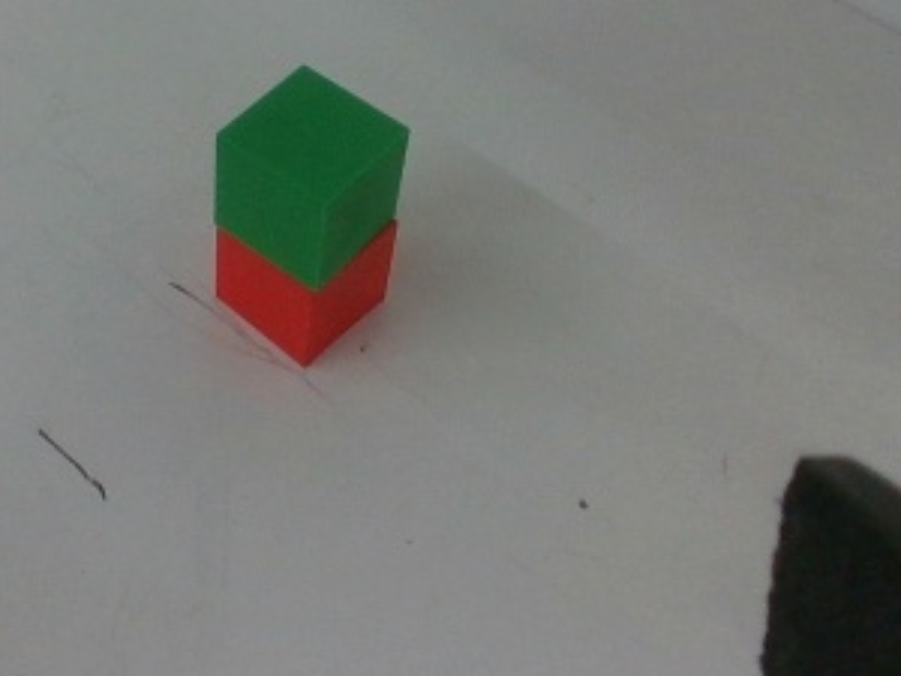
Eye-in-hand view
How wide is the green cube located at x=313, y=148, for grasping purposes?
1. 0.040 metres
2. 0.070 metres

2

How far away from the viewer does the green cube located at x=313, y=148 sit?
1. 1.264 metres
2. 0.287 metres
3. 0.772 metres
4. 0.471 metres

4

